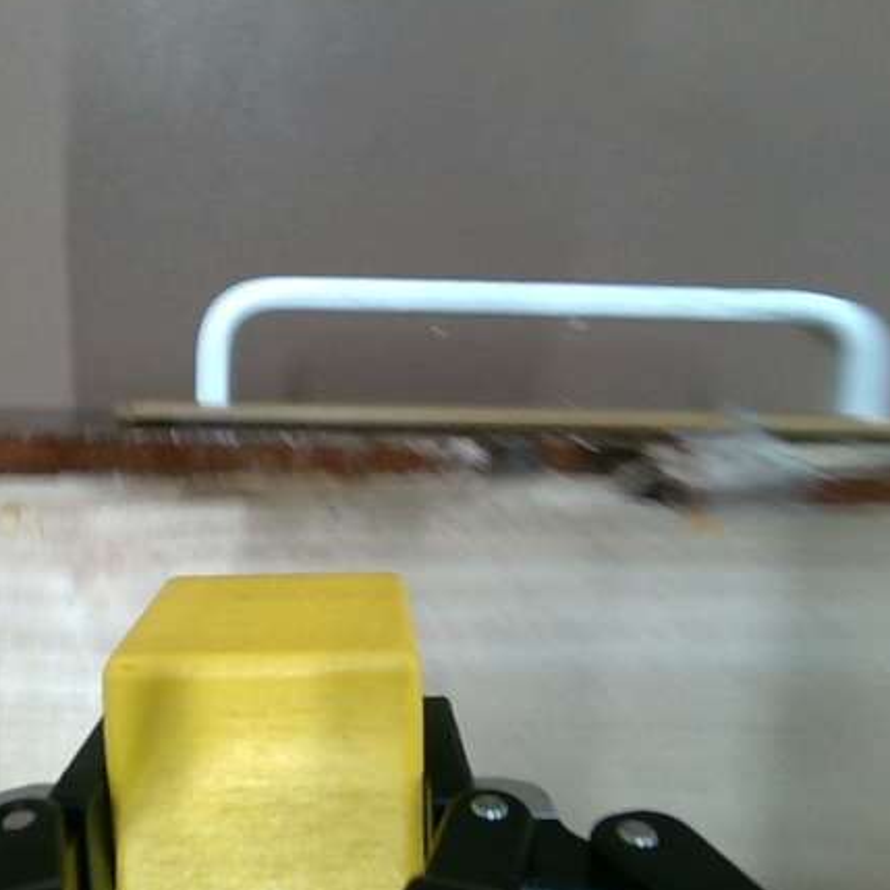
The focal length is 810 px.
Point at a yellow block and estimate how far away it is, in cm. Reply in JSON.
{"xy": [264, 698], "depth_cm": 12.8}
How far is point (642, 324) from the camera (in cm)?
31.3
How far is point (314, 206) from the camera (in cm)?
30.0
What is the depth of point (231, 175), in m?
0.296
